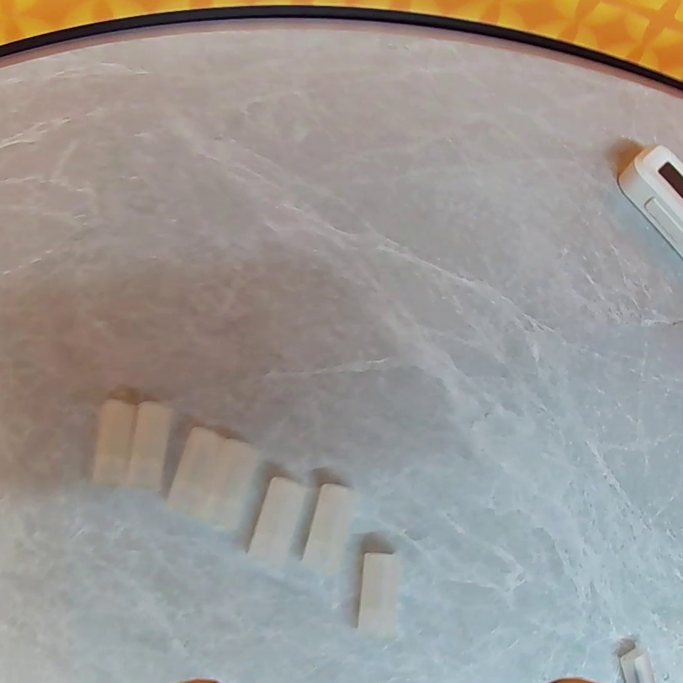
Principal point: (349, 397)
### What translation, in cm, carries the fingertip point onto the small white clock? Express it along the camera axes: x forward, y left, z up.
21.5, -19.3, 20.0

